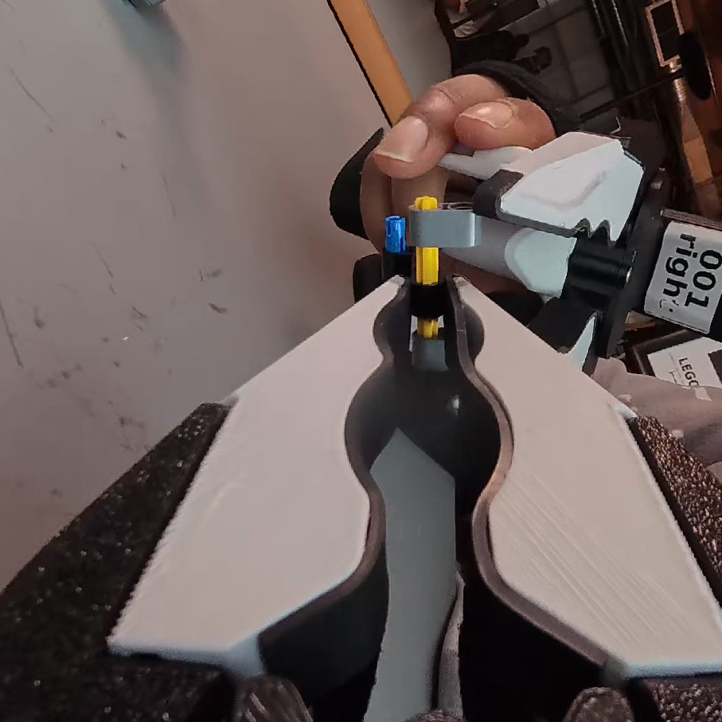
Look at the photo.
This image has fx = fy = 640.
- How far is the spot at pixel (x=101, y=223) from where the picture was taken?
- ~0.200 m
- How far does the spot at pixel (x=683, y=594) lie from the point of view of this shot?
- ~0.066 m
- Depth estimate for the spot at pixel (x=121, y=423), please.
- ~0.178 m
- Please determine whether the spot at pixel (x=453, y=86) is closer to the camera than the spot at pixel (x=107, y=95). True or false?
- True
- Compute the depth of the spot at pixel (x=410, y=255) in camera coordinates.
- ~0.140 m
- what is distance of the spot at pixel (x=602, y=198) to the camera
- ~0.162 m
